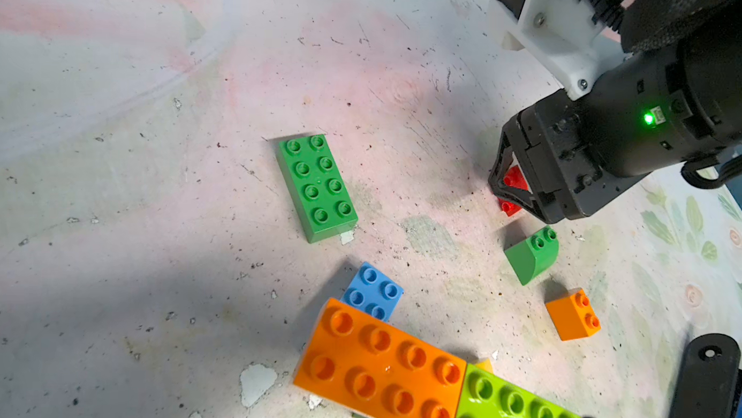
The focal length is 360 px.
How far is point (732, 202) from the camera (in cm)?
50.6
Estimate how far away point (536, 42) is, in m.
0.20
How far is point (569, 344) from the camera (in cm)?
29.9
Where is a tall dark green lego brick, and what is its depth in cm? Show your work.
Position in the image: (533, 254)
Edge pixels: (513, 268), (558, 242)
Size in pixels = √((558 - 513)² + (268 - 242)²) = 52 px
Real size ≈ 4.1 cm
Depth = focal length · real size / size in pixels = 360 · 4.1 / 52 = 28.4 cm
